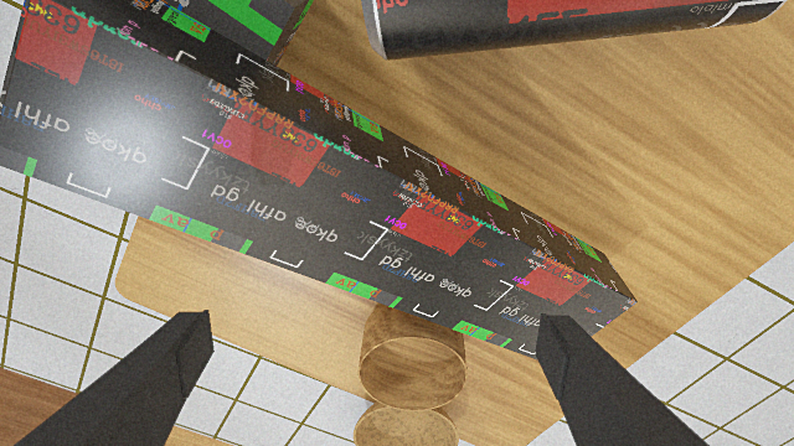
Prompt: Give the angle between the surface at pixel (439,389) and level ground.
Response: 90°.

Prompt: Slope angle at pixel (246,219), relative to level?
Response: 13°.

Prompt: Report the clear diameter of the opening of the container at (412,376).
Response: 59 millimeters.

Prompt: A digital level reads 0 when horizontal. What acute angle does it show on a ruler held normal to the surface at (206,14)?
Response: 90°.

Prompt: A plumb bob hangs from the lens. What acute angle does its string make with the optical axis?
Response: 32°.

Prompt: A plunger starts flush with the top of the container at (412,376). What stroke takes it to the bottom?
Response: 24 millimeters.

